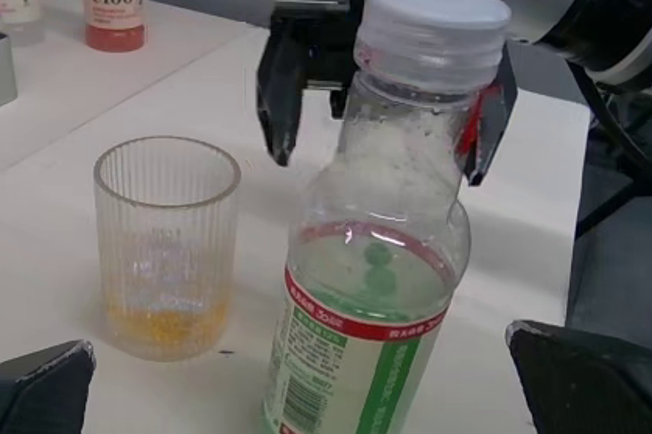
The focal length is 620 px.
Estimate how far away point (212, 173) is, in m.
0.311
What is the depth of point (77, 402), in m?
0.091
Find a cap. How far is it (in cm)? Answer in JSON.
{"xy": [430, 38], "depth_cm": 15.8}
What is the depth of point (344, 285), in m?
0.204
